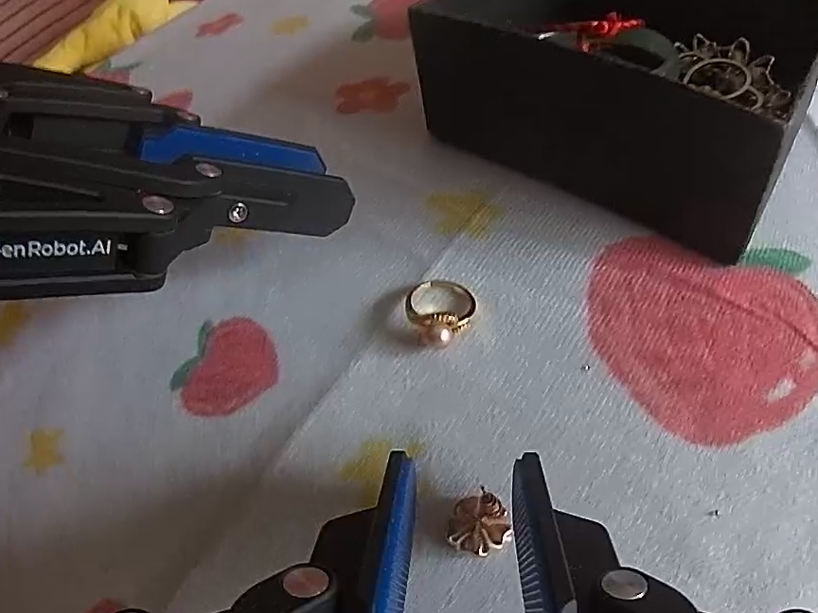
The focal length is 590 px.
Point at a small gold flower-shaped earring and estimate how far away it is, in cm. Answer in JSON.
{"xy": [479, 524], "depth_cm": 12.9}
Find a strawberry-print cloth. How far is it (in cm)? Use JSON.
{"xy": [799, 496], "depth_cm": 12.7}
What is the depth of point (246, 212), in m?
0.136
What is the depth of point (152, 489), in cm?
14.3
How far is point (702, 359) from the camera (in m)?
0.154
